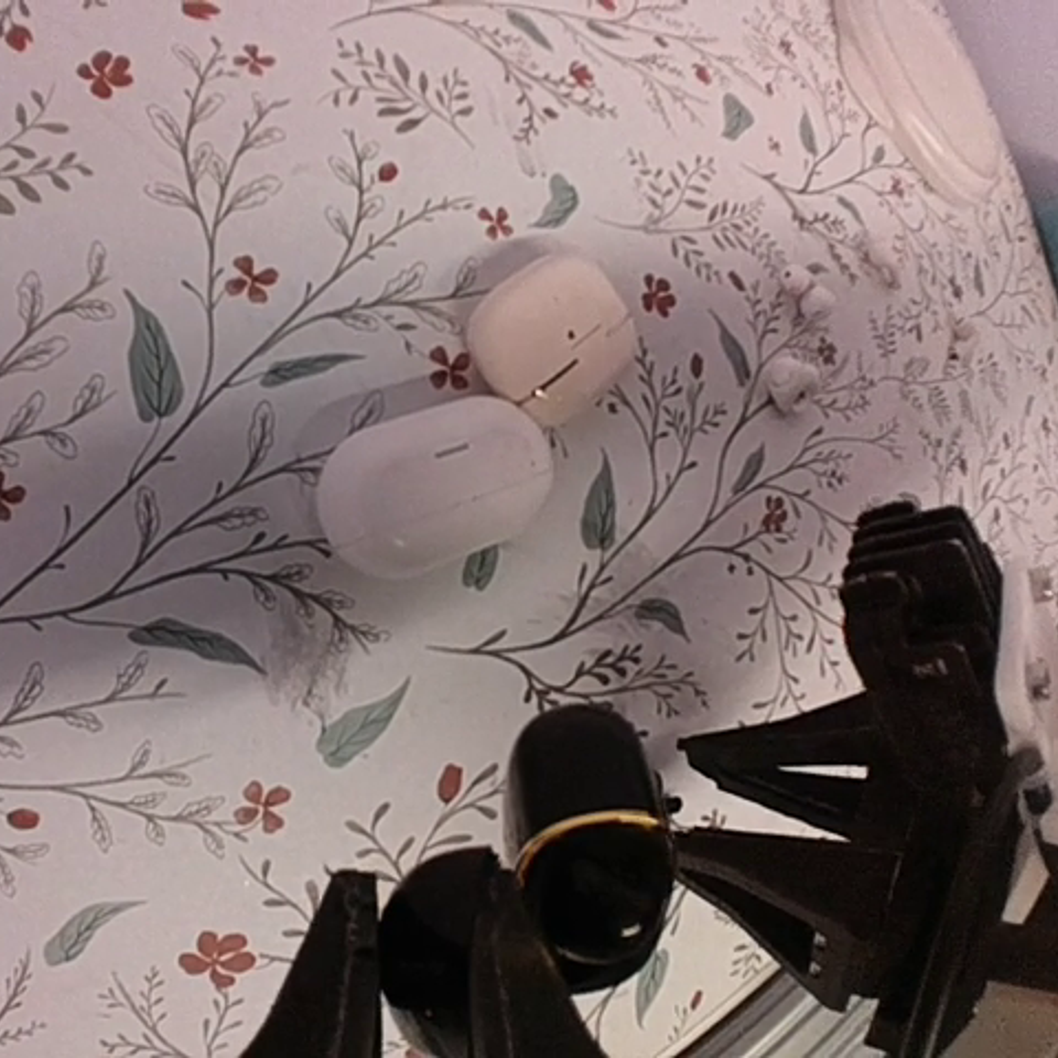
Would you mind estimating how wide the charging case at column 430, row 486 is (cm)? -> 3.9 centimeters
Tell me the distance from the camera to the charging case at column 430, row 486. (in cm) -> 18.4 centimeters
